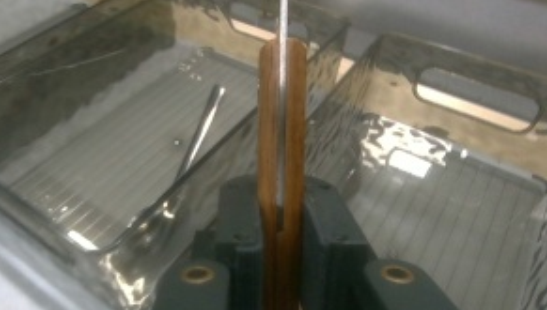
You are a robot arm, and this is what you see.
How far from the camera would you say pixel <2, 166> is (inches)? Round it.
Pixel <2, 166> sits about 11 in away.

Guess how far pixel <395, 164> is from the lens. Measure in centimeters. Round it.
33 cm from the camera.

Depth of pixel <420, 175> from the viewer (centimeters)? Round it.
The depth is 32 cm.

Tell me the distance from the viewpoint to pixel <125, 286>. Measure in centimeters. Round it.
Pixel <125, 286> sits about 20 cm away.

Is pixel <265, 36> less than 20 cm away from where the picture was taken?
No

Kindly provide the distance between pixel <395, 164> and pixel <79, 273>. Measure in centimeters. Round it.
Straight line: 24 cm.

